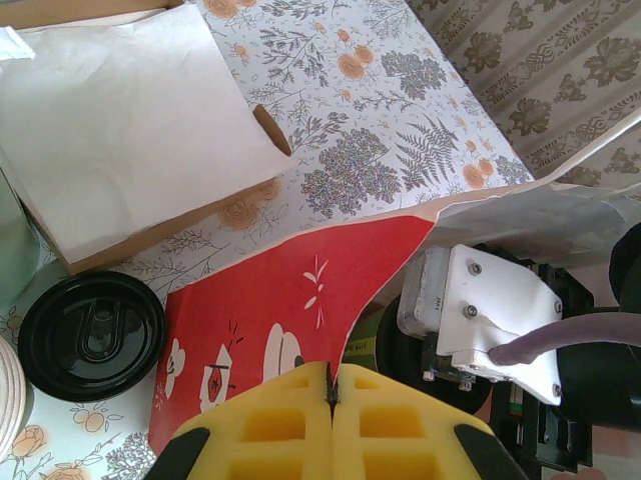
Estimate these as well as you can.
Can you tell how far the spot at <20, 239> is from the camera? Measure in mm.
About 250 mm.

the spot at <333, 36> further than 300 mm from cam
yes

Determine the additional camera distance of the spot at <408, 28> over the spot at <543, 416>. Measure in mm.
The spot at <408, 28> is farther by 451 mm.

